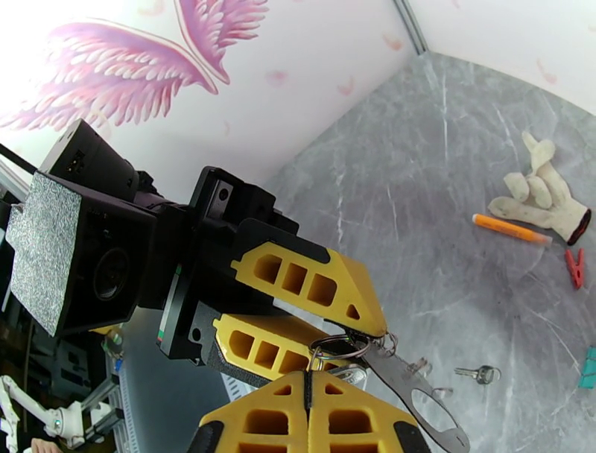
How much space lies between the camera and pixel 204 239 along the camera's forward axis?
0.13 m

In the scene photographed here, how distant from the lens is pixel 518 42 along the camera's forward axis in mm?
437

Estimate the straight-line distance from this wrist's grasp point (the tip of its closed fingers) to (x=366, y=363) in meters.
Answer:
0.03

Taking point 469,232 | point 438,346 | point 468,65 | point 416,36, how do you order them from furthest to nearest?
point 416,36 → point 468,65 → point 469,232 → point 438,346

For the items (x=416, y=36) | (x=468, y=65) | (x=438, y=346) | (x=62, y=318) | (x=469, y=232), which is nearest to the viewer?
(x=62, y=318)

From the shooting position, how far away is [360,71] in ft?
2.47

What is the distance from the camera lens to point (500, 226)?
1.249 feet

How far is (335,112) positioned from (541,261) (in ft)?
2.04

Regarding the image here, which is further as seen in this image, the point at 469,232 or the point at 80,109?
the point at 80,109

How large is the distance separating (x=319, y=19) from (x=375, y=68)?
0.22 m

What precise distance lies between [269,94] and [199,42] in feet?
0.70

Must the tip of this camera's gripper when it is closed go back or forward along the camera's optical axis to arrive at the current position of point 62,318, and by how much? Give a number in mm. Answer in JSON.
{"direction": "back", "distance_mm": 29}

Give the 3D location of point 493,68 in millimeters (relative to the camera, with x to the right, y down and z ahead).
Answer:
(447, -381, 565)

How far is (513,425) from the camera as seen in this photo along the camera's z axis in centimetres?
24.2

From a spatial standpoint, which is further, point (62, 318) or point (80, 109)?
point (80, 109)

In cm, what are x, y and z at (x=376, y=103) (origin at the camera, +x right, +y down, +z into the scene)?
(17.1, -30.2, 70.6)

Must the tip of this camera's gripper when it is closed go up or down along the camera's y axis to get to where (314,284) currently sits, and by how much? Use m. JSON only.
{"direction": "up", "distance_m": 0.028}

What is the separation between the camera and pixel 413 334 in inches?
15.17

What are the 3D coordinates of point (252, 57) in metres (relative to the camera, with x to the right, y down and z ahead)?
(-0.122, -0.387, 0.629)

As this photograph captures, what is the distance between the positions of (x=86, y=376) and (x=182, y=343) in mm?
2933

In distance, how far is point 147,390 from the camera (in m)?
0.57

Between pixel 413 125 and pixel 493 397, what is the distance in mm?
525

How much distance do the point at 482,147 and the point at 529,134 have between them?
0.331 ft

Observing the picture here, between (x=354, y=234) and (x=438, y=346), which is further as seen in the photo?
(x=354, y=234)

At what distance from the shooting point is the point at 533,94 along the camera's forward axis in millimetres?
465

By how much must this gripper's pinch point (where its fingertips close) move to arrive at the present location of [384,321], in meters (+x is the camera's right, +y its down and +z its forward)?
(0.028, -0.013, 0.026)

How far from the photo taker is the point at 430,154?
53.5 centimetres
